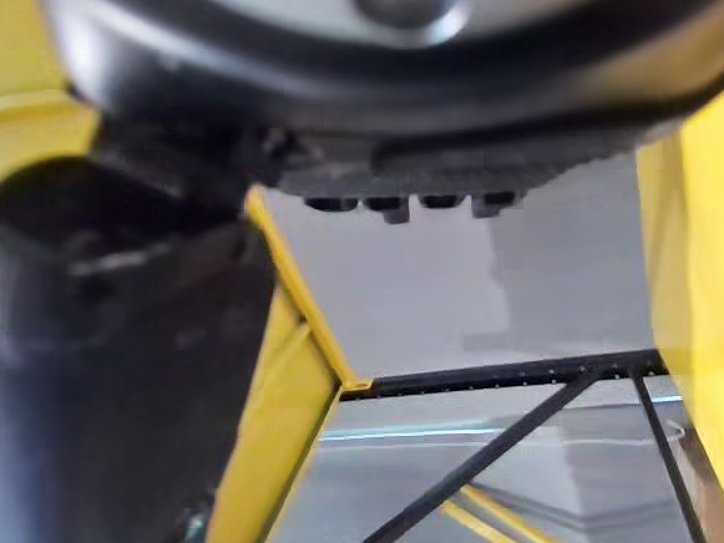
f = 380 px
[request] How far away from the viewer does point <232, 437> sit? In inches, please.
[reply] 2.7
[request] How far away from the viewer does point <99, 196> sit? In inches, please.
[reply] 2.0
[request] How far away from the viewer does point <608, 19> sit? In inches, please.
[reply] 1.8
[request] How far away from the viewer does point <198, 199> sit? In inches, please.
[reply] 2.2
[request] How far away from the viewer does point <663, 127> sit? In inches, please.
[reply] 2.5
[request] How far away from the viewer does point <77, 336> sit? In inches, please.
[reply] 1.8
